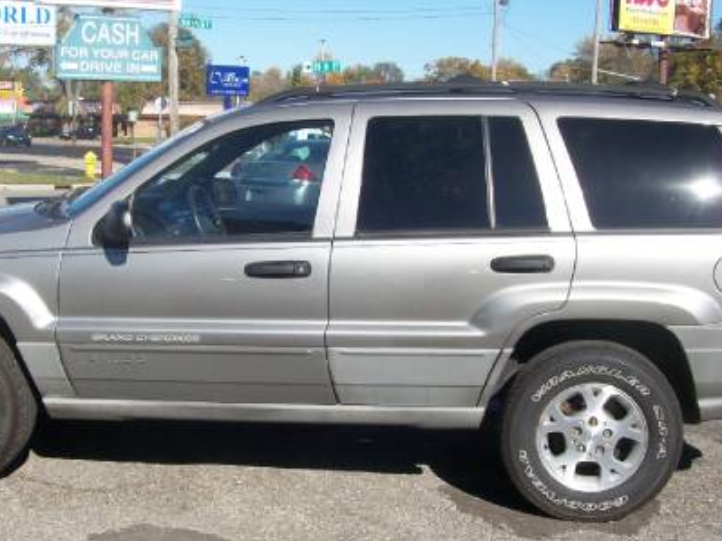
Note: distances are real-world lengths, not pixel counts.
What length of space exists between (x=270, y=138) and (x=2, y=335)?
158 cm

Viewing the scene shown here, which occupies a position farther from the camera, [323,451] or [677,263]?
[323,451]

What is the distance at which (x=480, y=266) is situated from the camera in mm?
4953

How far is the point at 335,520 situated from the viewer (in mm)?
4943

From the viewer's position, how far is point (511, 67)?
7714cm

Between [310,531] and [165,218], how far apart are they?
1.57 meters

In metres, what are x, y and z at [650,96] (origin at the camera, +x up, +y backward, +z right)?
(0.82, -5.43, 1.37)

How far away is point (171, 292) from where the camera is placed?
16.4ft

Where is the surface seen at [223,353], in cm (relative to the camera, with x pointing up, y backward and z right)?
(-37, -500, -62)

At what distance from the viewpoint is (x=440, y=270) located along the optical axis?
495cm

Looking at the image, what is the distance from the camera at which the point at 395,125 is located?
5.14 metres

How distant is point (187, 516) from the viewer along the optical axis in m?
4.93

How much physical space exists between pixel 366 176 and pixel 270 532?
163cm

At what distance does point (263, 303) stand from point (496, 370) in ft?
3.56

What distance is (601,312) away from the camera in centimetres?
497

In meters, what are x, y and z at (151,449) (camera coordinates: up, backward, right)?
(-0.95, -5.91, -1.12)

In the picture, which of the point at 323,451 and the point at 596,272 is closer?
the point at 596,272

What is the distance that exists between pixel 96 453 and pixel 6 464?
2.23 feet

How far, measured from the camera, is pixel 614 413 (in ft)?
16.6

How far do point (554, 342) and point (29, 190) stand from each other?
82.4 ft
